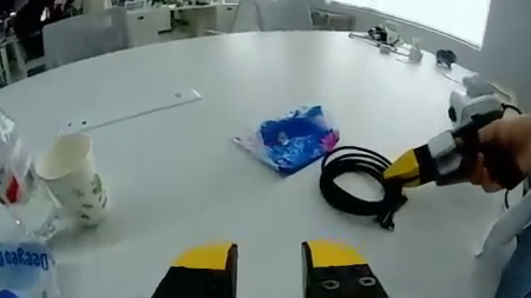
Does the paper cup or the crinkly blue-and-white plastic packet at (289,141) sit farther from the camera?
The crinkly blue-and-white plastic packet is more distant.
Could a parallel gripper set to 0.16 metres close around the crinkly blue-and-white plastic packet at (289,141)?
yes
